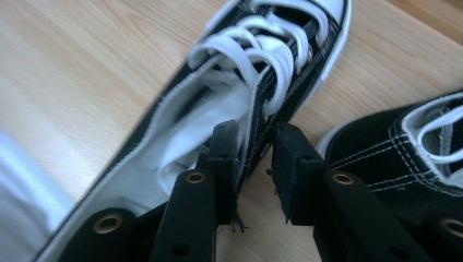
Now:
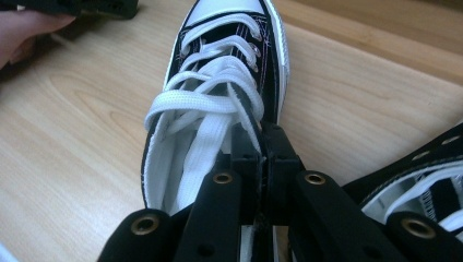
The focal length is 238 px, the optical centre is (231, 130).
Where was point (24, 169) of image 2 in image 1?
[26, 55]
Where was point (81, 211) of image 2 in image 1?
[91, 107]
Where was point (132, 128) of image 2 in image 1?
[153, 34]
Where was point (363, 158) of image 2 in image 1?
[383, 104]
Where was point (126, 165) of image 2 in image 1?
[144, 70]
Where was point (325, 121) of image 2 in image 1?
[353, 65]
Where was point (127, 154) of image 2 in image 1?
[146, 60]
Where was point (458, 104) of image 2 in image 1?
out of view
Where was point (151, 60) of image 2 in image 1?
out of view
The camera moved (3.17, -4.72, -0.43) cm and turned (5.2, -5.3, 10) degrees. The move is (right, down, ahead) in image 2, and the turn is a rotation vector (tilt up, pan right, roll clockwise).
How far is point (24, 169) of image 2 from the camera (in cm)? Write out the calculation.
Match in image 1: (26, 55)
Lens distortion: small
With the camera's turn undone = (26, 55) rotated by (-5.2, 5.3, -10) degrees = (57, 114)
Parallax in y = 114 - 169 = -55 px
Pixels from centre = 114 - 130 = -16 px
Depth = (focal length * move down - pixels from centre * move ahead) / parallax = (238 * (-4.72) - (-16) * (-0.43)) / (-55) = (-1123.36 - 6.88) / (-55) = -1130.24 / (-55) = 20.5 cm
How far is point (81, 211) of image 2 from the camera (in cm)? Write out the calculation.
Match in image 1: (91, 107)
Lens distortion: small
With the camera's turn undone = (91, 107) rotated by (-5.2, 5.3, -10) degrees = (119, 151)
Parallax in y = 151 - 211 = -60 px
Pixels from centre = 151 - 130 = 21 px
Depth = (focal length * move down - pixels from centre * move ahead) / parallax = (238 * (-4.72) - 21 * (-0.43)) / (-60) = (-1123.36 - (-9.03)) / (-60) = -1114.33 / (-60) = 18.6 cm
